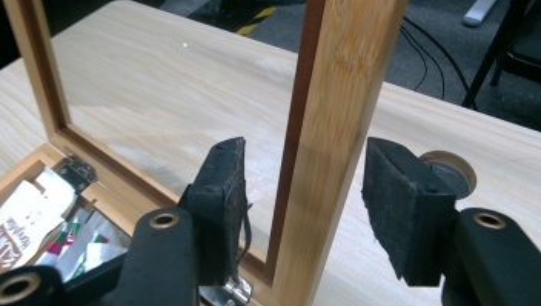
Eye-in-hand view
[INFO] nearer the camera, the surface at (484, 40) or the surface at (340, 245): surface at (340, 245)
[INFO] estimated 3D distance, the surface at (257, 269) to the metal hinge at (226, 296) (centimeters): 2.8
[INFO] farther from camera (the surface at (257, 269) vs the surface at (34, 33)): surface at (34, 33)
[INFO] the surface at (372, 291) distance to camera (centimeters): 23.6
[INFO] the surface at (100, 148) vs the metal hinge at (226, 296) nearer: metal hinge at (226, 296)
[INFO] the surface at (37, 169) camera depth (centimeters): 24.8
